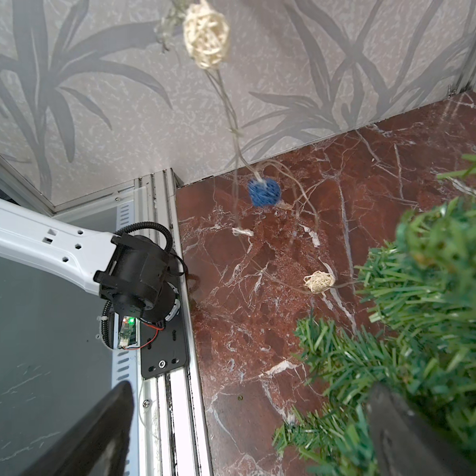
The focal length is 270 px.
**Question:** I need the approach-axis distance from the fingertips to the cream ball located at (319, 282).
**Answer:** I'd say 29.1 cm.

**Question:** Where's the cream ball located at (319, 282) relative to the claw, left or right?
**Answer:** Right, that's it.

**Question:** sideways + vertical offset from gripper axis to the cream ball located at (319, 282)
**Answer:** Shift 11.0 cm right and 15.9 cm down.

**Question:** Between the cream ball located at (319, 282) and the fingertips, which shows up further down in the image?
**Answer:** In the image, the fingertips appear further down.

